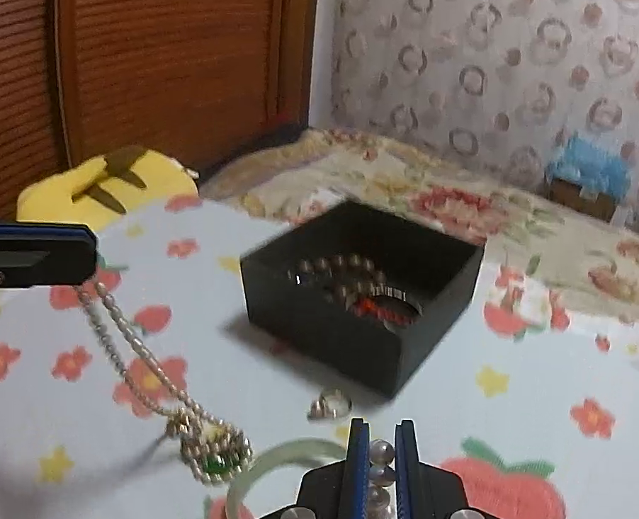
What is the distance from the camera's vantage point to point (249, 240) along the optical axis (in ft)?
1.41

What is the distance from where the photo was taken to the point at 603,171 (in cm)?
161.7

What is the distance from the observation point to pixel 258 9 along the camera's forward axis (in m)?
1.17

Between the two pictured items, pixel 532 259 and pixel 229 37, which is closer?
pixel 532 259

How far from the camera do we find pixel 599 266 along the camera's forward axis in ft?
3.12

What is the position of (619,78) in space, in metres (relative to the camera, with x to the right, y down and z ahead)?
(1.260, -0.869, 1.474)

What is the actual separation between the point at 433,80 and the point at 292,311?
79.61 inches

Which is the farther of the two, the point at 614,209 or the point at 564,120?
the point at 564,120

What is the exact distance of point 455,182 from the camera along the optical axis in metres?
1.31

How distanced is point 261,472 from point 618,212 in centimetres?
206.6

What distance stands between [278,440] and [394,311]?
0.13 meters

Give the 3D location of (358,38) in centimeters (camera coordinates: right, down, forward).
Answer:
(16.7, -117.9, 210.1)

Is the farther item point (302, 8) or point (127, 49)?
point (302, 8)

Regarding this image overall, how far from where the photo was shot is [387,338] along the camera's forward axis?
23.5 centimetres

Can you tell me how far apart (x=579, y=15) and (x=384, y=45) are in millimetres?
977

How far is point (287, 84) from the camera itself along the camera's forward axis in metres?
1.41

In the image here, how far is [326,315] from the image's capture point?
261 mm
